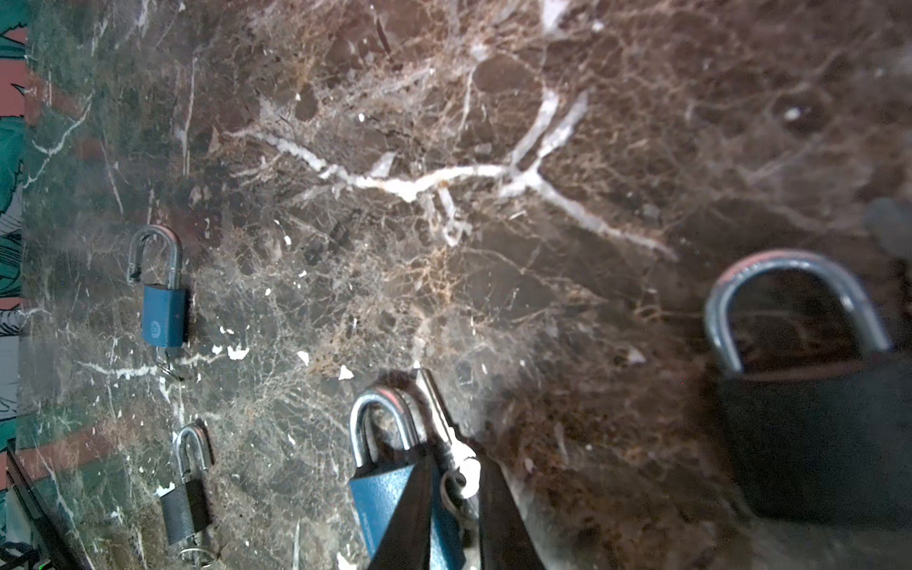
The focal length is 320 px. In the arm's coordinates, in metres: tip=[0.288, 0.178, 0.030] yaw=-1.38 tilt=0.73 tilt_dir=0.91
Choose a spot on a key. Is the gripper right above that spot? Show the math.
Key: at (460, 460)
Spot straight below the gripper: (473, 456)
Gap right in the picture ≈ -0.004 m
Gap up in the picture ≈ -0.002 m
Picture right, in the arm's axes = (cos(yaw), sin(yaw)) = (cos(-1.38), sin(-1.38)) = (0.190, -0.982)
Picture up, in the arm's axes = (-sin(yaw), cos(yaw)) = (0.982, 0.190)
Move = gap right · picture right + gap up · picture up = -0.004 · (0.190, -0.982) + (-0.002) · (0.982, 0.190) = (-0.003, 0.004) m
Goal = tip + move = (0.288, 0.178) + (-0.003, 0.004) = (0.285, 0.182) m
Distance to move = √((-0.003)² + 0.004²) = 0.005 m
Lined up (within 0.02 m)? 0.005 < 0.02, so yes
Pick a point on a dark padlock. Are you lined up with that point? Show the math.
Dark padlock: at (185, 505)
Spot straight below the gripper: (473, 456)
Gap right in the picture ≈ -0.190 m
Gap up in the picture ≈ -0.061 m
Picture right, in the arm's axes = (cos(yaw), sin(yaw)) = (cos(-1.38), sin(-1.38)) = (0.190, -0.982)
Picture up, in the arm's axes = (-sin(yaw), cos(yaw)) = (0.982, 0.190)
Move = gap right · picture right + gap up · picture up = -0.190 · (0.190, -0.982) + (-0.061) · (0.982, 0.190) = (-0.096, 0.175) m
Goal = tip + move = (0.288, 0.178) + (-0.096, 0.175) = (0.192, 0.353) m
Distance to move = √((-0.096)² + 0.175²) = 0.200 m
Lined up (within 0.02 m)? 0.200 ≥ 0.02, so no
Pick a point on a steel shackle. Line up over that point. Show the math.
Steel shackle: at (774, 260)
Spot straight below the gripper: (473, 456)
Gap right in the picture ≈ 0.076 m
Gap up in the picture ≈ 0.056 m
Picture right, in the arm's axes = (cos(yaw), sin(yaw)) = (cos(-1.38), sin(-1.38)) = (0.190, -0.982)
Picture up, in the arm's axes = (-sin(yaw), cos(yaw)) = (0.982, 0.190)
Move = gap right · picture right + gap up · picture up = 0.076 · (0.190, -0.982) + 0.056 · (0.982, 0.190) = (0.069, -0.064) m
Goal = tip + move = (0.288, 0.178) + (0.069, -0.064) = (0.357, 0.114) m
Distance to move = √(0.069² + (-0.064)²) = 0.094 m
Lined up before the move (within 0.02 m)? 0.094 ≥ 0.02, so no
